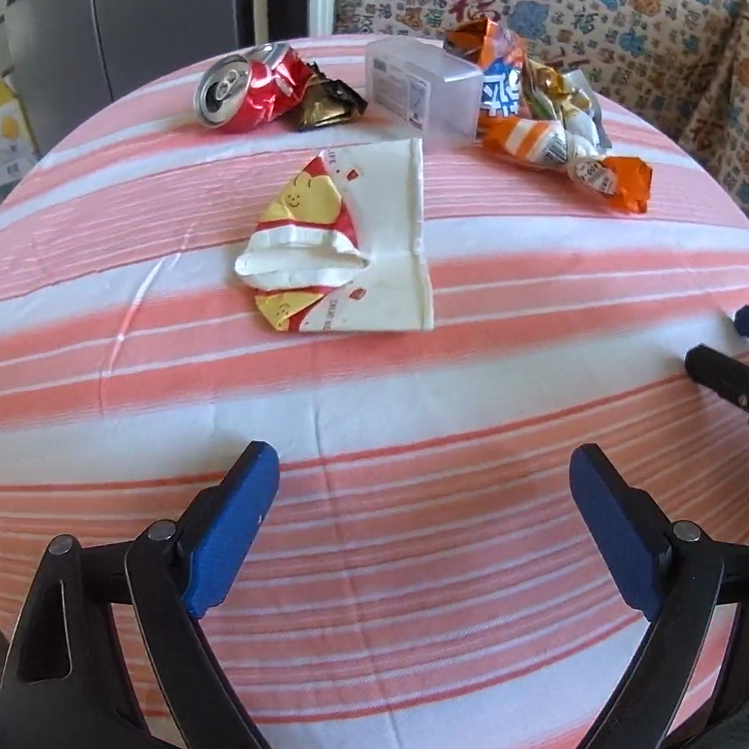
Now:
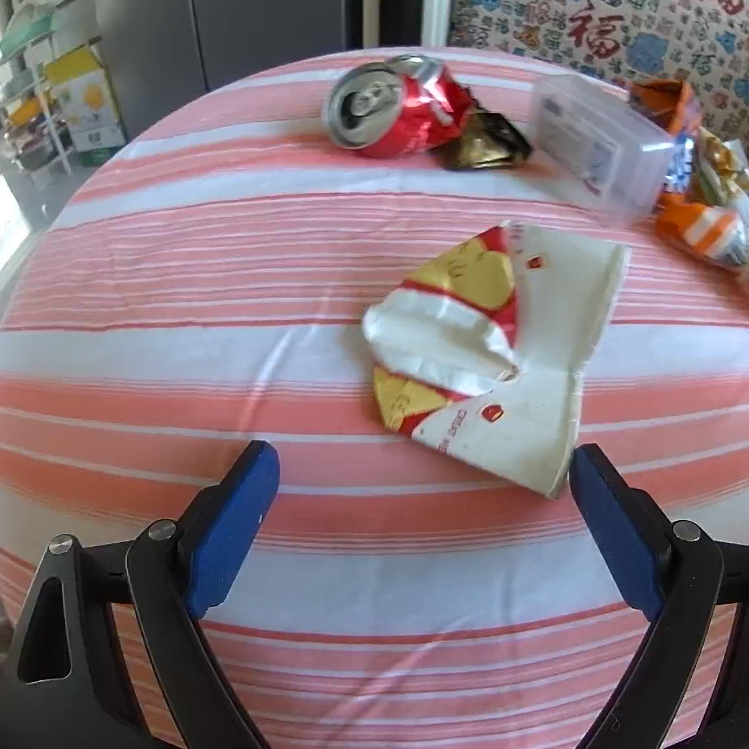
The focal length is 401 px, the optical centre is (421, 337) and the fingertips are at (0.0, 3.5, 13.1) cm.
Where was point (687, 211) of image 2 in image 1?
[503, 126]
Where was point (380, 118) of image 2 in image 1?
[235, 99]
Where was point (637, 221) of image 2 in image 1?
[463, 145]
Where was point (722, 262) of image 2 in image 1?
[546, 164]
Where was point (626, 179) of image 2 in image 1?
[439, 109]
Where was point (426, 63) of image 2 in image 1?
[275, 48]
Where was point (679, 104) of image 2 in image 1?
[486, 39]
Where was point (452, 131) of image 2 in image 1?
[294, 99]
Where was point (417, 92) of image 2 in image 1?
[265, 73]
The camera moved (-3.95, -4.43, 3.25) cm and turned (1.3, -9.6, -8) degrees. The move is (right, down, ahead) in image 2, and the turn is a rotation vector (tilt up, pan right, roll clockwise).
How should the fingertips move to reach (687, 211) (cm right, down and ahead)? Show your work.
Match in image 1: (503, 126)
Lens distortion: too large to triangulate
Estimated depth ~ 17.4 cm
Right of the camera ~ 14.3 cm
Down from the camera ~ -6.8 cm
Offset = (right, down, depth) - fingertips = (14.3, -6.8, 17.4) - (0.0, 3.5, 13.1) = (14.3, -10.3, 4.3) cm
Would closing now pinch that exact spot? no
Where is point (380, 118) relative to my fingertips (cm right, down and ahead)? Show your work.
Match in image 1: (235, 99)
Lens distortion: too large to triangulate
Estimated depth ~ 19.1 cm
Right of the camera ~ -2.2 cm
Down from the camera ~ -11.7 cm
Offset = (right, down, depth) - fingertips = (-2.2, -11.7, 19.1) - (0.0, 3.5, 13.1) = (-2.2, -15.2, 6.0) cm
Would closing now pinch that exact spot? no
